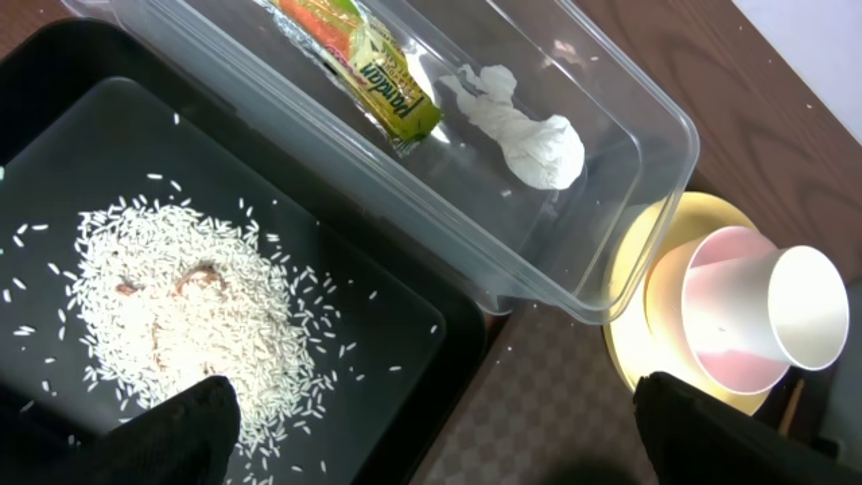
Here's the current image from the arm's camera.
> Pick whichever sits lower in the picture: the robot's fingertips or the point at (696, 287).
the robot's fingertips
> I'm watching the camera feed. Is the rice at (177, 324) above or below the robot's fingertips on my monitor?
above
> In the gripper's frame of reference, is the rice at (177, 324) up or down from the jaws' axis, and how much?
2.7 inches down
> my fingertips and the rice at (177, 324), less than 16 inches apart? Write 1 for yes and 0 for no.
1
